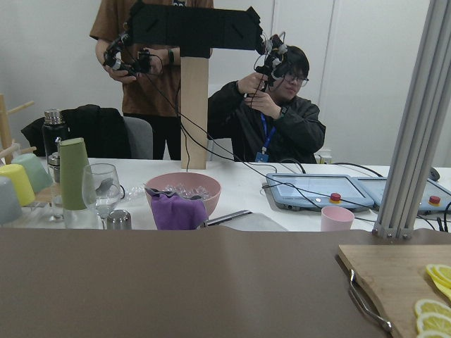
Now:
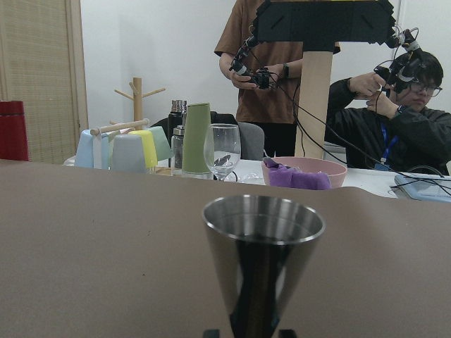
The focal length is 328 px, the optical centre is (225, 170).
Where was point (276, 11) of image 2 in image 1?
[150, 15]
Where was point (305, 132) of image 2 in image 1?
[189, 134]
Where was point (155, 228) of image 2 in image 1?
[34, 323]
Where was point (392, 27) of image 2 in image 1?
[260, 36]
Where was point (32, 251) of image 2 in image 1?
out of view
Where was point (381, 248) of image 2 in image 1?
[231, 305]
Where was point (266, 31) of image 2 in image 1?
[141, 34]
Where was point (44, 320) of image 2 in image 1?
out of view
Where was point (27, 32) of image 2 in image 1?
out of view
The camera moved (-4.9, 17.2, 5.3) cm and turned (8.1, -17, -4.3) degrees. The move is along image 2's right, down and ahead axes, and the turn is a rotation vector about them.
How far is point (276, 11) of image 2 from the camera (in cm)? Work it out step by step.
Match in image 1: (150, 15)
Lens distortion: small
Corrected for the turn = (150, 15) rotated by (-8.1, 17, 4.3) degrees = (259, 70)
Disparity in y = 70 - 11 = 59 px
Pixels from centre = 70 - 170 = -100 px
Depth = (focal length * move down - pixels from centre * move ahead) / disparity = (328 * 17.2 - (-100) * 5.3) / 59 = (5641.6 - (-530)) / 59 = 6171.6 / 59 = 104.6 cm
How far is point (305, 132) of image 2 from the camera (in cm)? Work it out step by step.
Match in image 1: (189, 134)
Lens distortion: small
Corrected for the turn = (189, 134) rotated by (-8.1, 17, 4.3) degrees = (288, 182)
Disparity in y = 182 - 132 = 50 px
Pixels from centre = 182 - 170 = 12 px
Depth = (focal length * move down - pixels from centre * move ahead) / disparity = (328 * 17.2 - 12 * 5.3) / 50 = (5641.6 - 63.6) / 50 = 5578 / 50 = 111.6 cm
